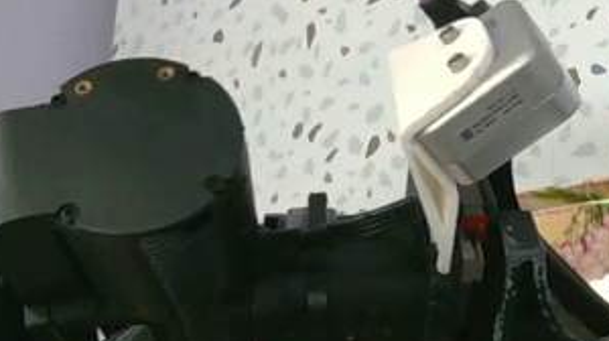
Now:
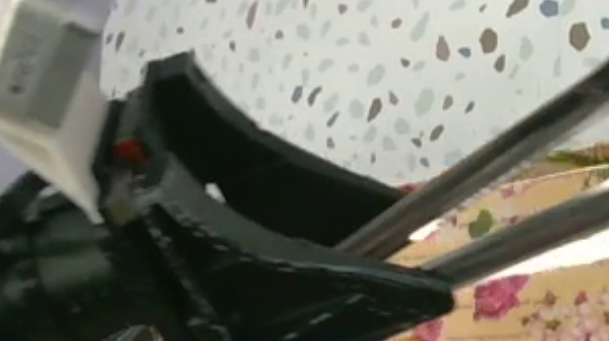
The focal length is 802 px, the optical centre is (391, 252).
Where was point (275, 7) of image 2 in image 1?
[279, 47]
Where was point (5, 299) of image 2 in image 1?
moved
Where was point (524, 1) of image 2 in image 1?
hidden
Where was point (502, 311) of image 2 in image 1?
out of view
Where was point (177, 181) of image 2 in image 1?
moved
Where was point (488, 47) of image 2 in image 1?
hidden
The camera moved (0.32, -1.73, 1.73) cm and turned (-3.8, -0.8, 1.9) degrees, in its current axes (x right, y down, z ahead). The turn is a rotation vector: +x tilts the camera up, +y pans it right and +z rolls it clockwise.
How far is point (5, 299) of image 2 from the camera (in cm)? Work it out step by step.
Same point in image 1: it moved, so can't triangulate
Depth by eye ≈ 26.9 cm
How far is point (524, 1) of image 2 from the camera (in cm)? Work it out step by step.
Same point in image 1: hidden, so can't triangulate
Depth by eye ≈ 54.4 cm
